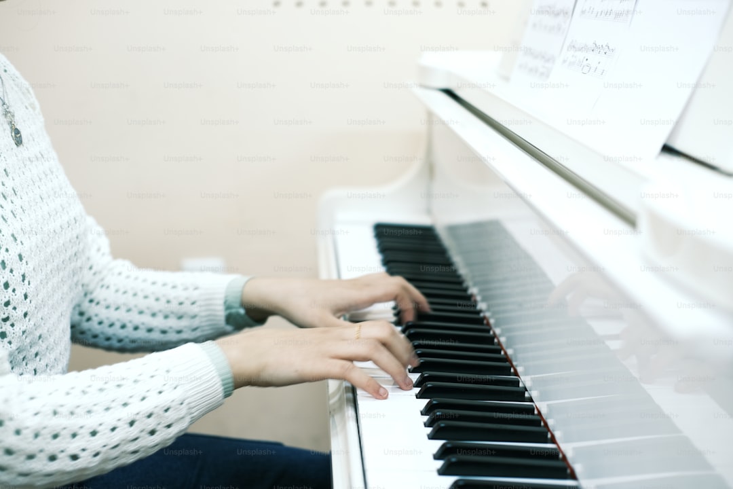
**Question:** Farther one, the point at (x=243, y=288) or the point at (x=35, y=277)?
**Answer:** The point at (x=243, y=288)

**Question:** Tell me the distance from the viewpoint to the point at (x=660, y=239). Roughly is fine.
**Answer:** ~22 in

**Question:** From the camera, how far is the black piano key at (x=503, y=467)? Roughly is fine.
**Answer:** ~27 in

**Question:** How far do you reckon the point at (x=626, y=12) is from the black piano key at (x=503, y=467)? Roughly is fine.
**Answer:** ~15 in

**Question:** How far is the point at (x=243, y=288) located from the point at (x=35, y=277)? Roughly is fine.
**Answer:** ~9 in

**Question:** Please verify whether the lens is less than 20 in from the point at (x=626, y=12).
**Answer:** No

